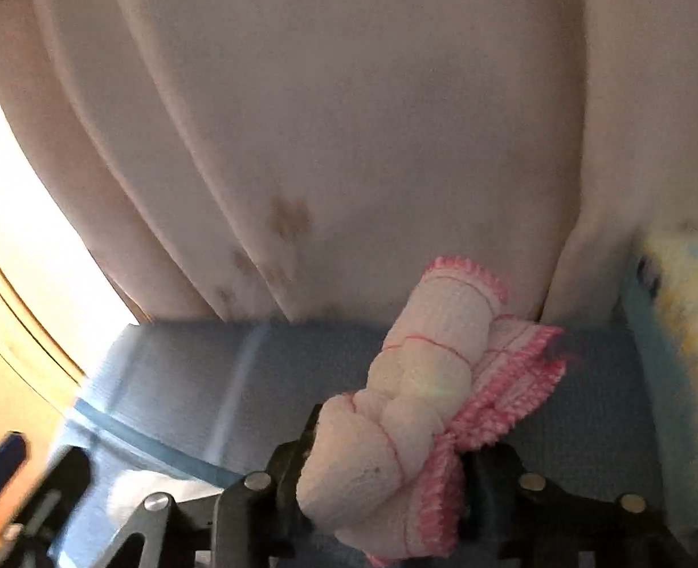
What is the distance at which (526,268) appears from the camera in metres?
0.150

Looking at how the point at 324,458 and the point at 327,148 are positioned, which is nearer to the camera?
the point at 324,458

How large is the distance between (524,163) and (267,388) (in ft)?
0.478

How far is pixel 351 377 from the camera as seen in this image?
0.493 feet

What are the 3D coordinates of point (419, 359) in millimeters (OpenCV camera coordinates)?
(18, 20, 89)

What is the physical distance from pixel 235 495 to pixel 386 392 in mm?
48

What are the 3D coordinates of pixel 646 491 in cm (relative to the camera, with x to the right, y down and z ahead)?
(10.4, 7.1, 7.3)

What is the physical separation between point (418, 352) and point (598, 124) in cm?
10.3

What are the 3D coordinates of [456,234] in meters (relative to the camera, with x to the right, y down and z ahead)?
(0.045, -0.022, 0.144)

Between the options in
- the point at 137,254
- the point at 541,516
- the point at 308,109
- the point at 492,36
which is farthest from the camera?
the point at 137,254

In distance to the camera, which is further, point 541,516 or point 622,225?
point 622,225

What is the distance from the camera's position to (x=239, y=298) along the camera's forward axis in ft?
0.646

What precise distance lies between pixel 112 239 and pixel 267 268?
103 mm

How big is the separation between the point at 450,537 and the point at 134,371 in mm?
202

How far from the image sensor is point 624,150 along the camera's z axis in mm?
91

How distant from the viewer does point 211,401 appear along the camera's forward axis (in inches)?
6.21

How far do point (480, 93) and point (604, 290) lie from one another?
11.2 centimetres

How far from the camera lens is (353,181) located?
0.427 ft

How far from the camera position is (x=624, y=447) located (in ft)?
0.294

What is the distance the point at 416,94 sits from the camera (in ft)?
0.336

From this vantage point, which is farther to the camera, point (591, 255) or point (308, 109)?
point (591, 255)

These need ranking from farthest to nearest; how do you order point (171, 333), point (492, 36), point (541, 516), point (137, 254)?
point (171, 333) > point (137, 254) > point (492, 36) > point (541, 516)

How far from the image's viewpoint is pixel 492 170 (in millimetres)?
119
